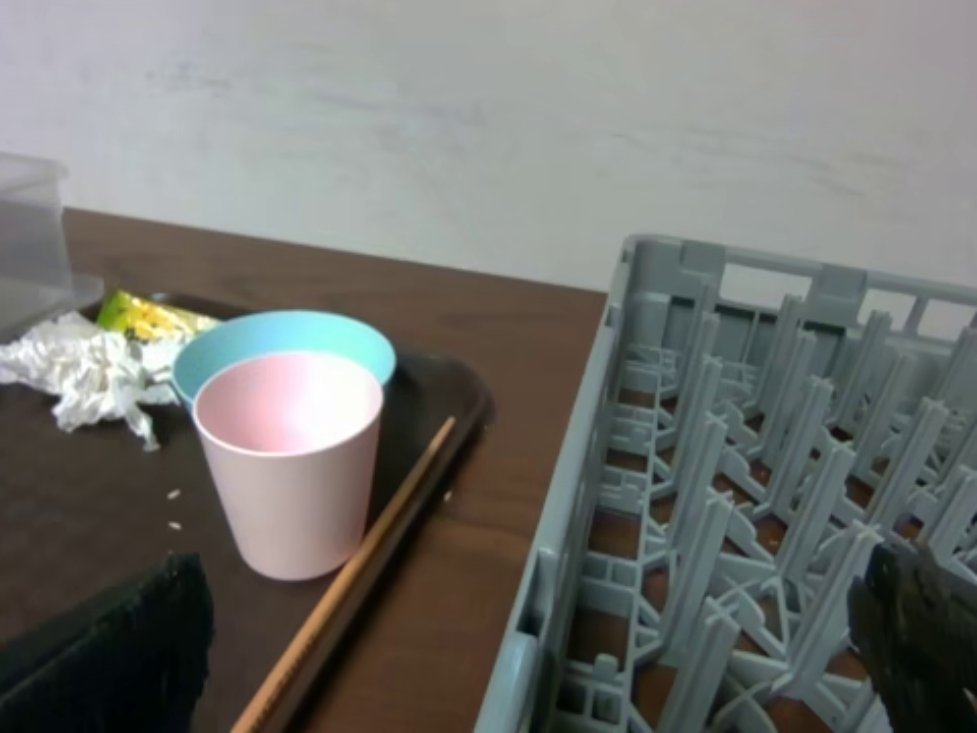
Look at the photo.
**Question:** Hooking the white tissue and towing it leftward across the picture would take it which way, away from the centre or toward the centre?
**Answer:** away from the centre

**Question:** Suppose the right side of the image were blacked out. Would the cup be hidden?
**Answer:** no

**Question:** To give the white tissue more sideways clearance from the cup, which way should the white tissue be slid in the image, right or left?
**Answer:** left

